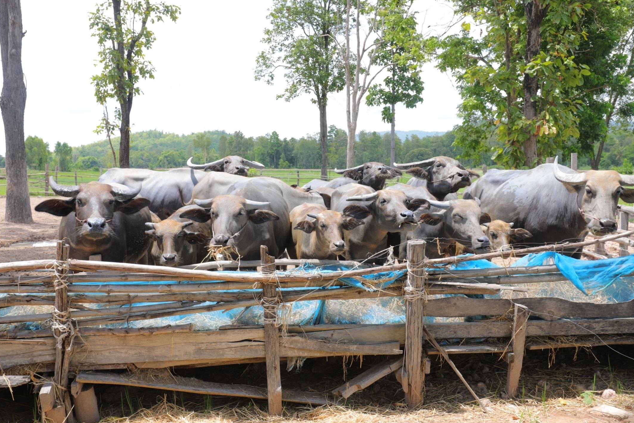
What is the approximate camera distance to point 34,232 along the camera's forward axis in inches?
498

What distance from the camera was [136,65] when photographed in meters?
15.9

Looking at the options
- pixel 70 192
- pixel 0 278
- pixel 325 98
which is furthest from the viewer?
pixel 325 98

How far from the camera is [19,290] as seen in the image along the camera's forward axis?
407cm

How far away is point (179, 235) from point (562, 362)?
4082 millimetres

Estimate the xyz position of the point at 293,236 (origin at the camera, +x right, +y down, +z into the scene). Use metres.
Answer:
(-0.33, 0.35, 7.40)

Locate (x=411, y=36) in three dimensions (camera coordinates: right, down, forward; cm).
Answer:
(305, -563, 1698)

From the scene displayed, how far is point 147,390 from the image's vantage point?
4642mm

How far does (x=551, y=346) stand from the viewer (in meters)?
4.52

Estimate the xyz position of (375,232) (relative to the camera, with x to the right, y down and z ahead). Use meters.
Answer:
(0.70, 0.25, 6.24)

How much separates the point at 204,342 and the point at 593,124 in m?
18.4

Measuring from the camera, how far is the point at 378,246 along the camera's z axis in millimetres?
6500

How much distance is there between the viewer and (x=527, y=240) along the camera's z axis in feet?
23.4

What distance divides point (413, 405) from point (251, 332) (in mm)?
1470

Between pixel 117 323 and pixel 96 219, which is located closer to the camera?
pixel 117 323

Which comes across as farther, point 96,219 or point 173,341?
point 96,219

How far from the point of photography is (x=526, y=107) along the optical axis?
1053 centimetres

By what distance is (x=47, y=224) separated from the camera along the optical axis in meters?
14.4

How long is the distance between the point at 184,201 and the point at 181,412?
4.90 metres

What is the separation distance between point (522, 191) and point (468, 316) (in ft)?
11.4

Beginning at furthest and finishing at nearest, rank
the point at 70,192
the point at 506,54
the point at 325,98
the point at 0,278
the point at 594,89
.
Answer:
1. the point at 325,98
2. the point at 594,89
3. the point at 506,54
4. the point at 70,192
5. the point at 0,278

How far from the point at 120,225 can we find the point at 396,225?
3.22 metres

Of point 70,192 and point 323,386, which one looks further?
point 70,192
